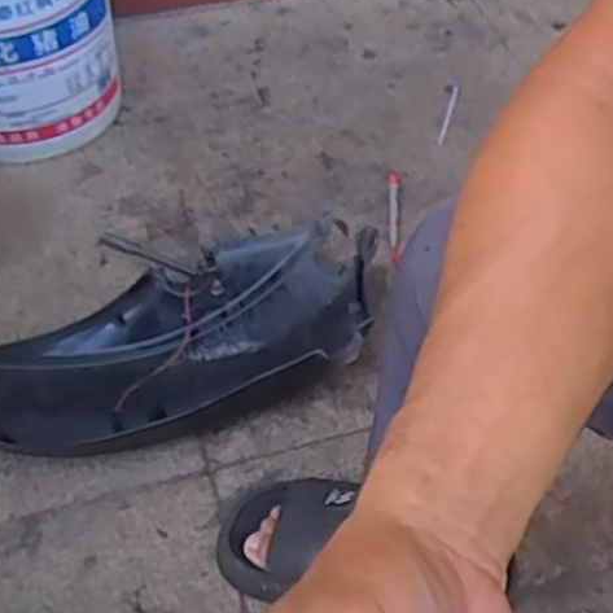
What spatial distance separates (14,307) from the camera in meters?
0.945

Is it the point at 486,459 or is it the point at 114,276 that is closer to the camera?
the point at 486,459

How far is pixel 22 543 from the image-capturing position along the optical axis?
0.784 meters

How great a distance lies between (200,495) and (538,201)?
572mm

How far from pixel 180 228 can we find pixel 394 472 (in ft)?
2.555

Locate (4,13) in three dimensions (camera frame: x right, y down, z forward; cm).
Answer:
(-32.5, -31.5, 92.6)

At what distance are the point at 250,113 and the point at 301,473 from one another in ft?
1.811

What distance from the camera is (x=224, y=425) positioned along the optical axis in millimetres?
855

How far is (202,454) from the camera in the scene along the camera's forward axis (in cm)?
84.3

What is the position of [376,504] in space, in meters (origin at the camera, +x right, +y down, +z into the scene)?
(0.023, 0.064, 0.276)

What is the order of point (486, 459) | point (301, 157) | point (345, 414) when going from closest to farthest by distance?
point (486, 459) < point (345, 414) < point (301, 157)

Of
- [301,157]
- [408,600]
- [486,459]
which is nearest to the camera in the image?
[408,600]

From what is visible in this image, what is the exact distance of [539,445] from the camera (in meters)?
0.298

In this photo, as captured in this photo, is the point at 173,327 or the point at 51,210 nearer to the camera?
the point at 173,327

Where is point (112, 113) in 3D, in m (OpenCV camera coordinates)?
(-0.253, -0.252, 1.121)

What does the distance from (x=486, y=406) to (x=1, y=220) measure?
0.854 metres

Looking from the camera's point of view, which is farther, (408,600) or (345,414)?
(345,414)

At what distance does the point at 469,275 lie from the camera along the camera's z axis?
1.053ft

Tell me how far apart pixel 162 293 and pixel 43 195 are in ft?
0.796

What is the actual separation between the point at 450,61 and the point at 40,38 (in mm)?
593

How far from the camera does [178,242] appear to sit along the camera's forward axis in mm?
1011

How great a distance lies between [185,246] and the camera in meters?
1.007

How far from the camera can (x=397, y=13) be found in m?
1.314
